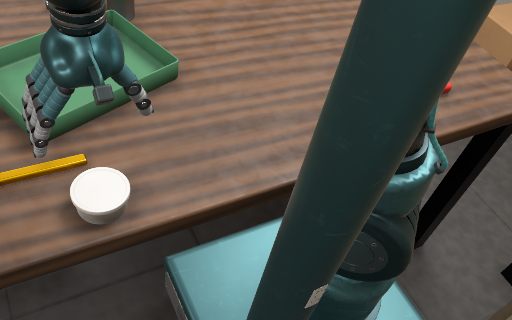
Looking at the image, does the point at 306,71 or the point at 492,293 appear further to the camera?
the point at 492,293

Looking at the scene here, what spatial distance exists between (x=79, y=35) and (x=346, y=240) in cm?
38.2

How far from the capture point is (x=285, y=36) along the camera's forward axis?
1.254 m

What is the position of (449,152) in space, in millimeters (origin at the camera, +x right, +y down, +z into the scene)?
(888, -34, 2184)

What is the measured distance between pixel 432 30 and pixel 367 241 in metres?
0.359

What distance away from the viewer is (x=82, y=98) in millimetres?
971

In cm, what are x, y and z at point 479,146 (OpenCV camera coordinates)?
(65.3, -3.9, 139.1)

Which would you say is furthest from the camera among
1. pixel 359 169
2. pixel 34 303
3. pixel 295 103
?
pixel 34 303

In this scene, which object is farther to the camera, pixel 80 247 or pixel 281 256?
pixel 80 247

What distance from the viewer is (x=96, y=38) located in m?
0.533

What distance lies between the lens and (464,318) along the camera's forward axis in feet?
5.332

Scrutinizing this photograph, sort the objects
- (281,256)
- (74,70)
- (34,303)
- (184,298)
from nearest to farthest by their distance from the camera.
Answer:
(281,256)
(74,70)
(184,298)
(34,303)

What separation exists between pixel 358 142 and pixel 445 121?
97.5 cm

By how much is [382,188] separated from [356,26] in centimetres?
9.9

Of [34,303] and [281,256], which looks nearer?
[281,256]

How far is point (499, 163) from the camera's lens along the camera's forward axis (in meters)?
2.191

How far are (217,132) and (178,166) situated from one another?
12.3 cm

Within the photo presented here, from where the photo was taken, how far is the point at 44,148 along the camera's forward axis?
594 mm

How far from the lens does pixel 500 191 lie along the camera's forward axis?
6.788 feet

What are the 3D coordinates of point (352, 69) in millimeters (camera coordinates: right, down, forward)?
(45, -42, 221)

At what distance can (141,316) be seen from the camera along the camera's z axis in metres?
1.446

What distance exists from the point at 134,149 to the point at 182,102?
168 millimetres

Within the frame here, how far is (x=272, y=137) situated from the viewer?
39.09 inches
